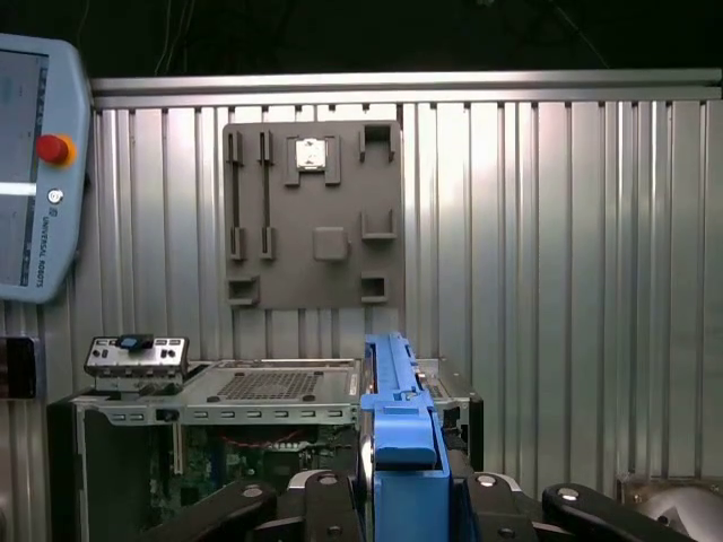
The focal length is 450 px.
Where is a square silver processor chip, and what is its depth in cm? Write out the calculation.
Location: (310, 149)
Edges: (311, 139), (311, 169)
Size in pixels = 169 − 139 = 30 px
Actual size ≈ 3.4 cm
Distance from the camera = focal length × actual size ÷ size in pixels = 450 × 3.4 ÷ 30 = 51.0 cm
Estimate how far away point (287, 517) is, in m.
0.102
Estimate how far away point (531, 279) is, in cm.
53.1
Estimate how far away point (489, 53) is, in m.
1.340
